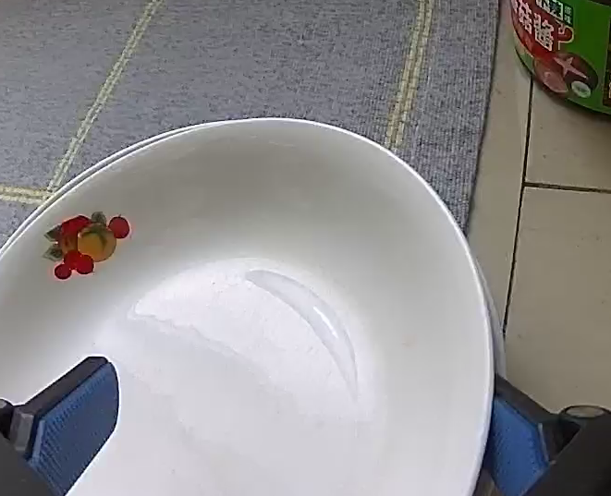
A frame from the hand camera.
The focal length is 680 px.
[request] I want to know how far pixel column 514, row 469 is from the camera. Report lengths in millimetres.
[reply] I'd say 106 millimetres.
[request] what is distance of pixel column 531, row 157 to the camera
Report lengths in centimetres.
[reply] Pixel column 531, row 157 sits about 24.5 centimetres away.
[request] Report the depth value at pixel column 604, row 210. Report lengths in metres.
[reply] I'd estimate 0.227 metres.
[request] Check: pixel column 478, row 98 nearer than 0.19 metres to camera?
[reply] no
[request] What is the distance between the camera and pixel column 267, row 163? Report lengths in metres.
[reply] Somewhere near 0.178 metres.
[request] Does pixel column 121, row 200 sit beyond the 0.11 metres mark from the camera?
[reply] yes
